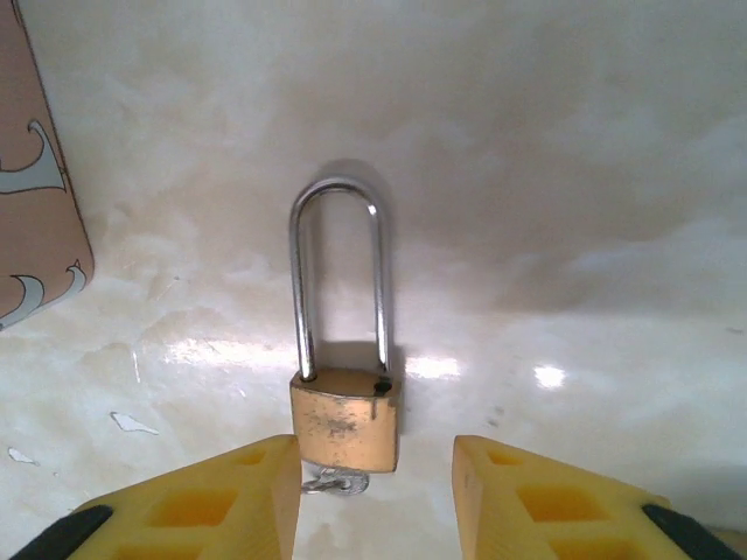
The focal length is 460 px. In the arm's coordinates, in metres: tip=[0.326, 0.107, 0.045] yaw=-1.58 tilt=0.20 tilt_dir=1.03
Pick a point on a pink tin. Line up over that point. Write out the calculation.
Pink tin: at (36, 175)
Where the gripper would land: (395, 381)
Offset right in the picture: about -0.090 m
Offset up in the picture: about 0.052 m
Picture right, in the arm's axes = (cos(yaw), sin(yaw)) = (cos(-1.58), sin(-1.58)) = (-0.009, -1.000)
Picture up, in the arm's axes = (-sin(yaw), cos(yaw)) = (1.000, -0.009)
Move = offset right * picture right + offset up * picture up = -0.090 * (-0.009, -1.000) + 0.052 * (1.000, -0.009) = (0.053, 0.090) m
New position = tip + move = (0.326, 0.107) + (0.053, 0.090) = (0.379, 0.197) m
Distance to move = sqrt(0.053^2 + 0.090^2) = 0.104 m
Lined up before the move (within 0.02 m)? 0.104 >= 0.02, so no
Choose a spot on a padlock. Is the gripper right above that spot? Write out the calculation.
Padlock: at (346, 420)
Where the gripper would land: (395, 381)
Offset right in the picture: about -0.013 m
Offset up in the picture: about -0.010 m
Picture right, in the arm's axes = (cos(yaw), sin(yaw)) = (cos(-1.58), sin(-1.58)) = (-0.009, -1.000)
Picture up, in the arm's axes = (-sin(yaw), cos(yaw)) = (1.000, -0.009)
Move = offset right * picture right + offset up * picture up = -0.013 * (-0.009, -1.000) + (-0.010) * (1.000, -0.009) = (-0.010, 0.013) m
New position = tip + move = (0.326, 0.107) + (-0.010, 0.013) = (0.316, 0.120) m
Distance to move = sqrt((-0.010)^2 + 0.013^2) = 0.016 m
Lined up (within 0.02 m)? 0.016 < 0.02, so yes
